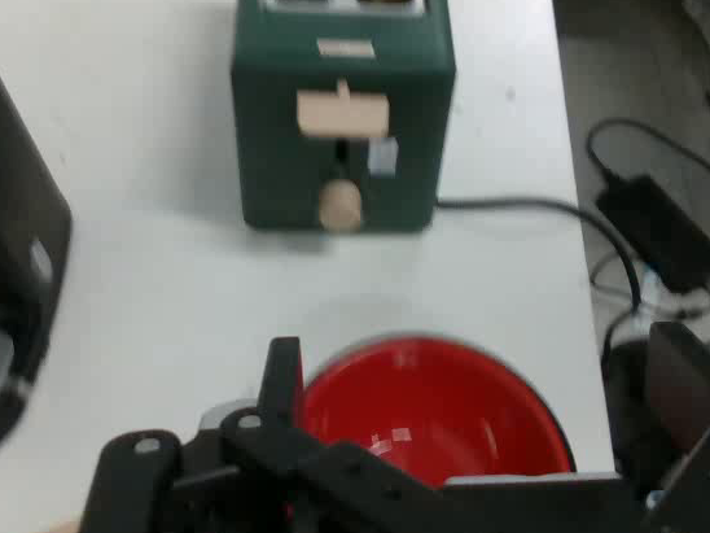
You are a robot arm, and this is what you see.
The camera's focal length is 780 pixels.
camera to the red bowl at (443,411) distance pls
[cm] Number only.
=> 48.1
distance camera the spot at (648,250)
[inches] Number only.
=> 48.3
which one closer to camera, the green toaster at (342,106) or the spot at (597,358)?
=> green toaster at (342,106)
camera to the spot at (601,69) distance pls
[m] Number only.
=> 1.476
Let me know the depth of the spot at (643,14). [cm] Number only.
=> 156.7
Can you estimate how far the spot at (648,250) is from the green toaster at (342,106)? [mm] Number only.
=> 926
